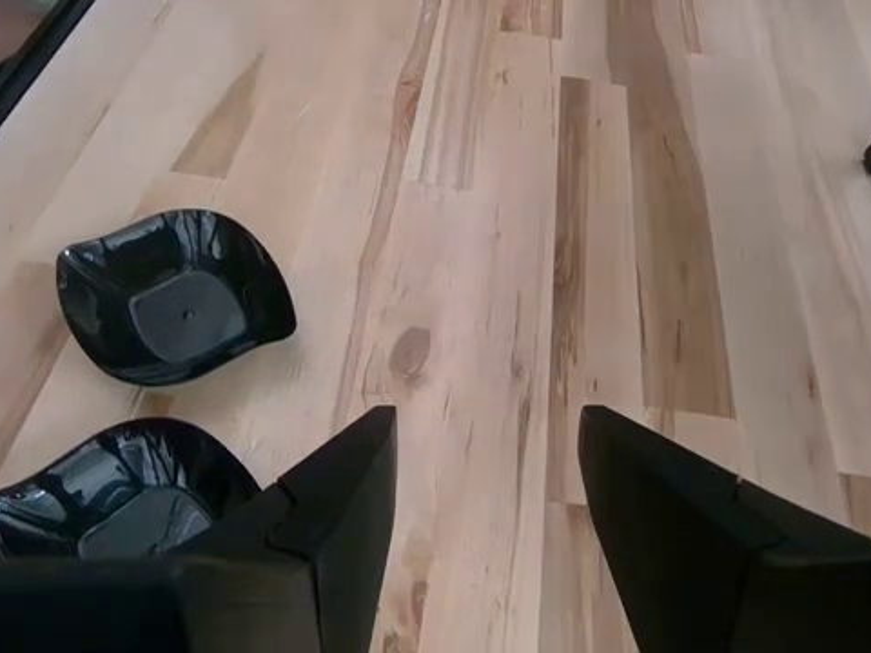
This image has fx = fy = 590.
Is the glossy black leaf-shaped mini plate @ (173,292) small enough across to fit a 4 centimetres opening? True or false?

False.

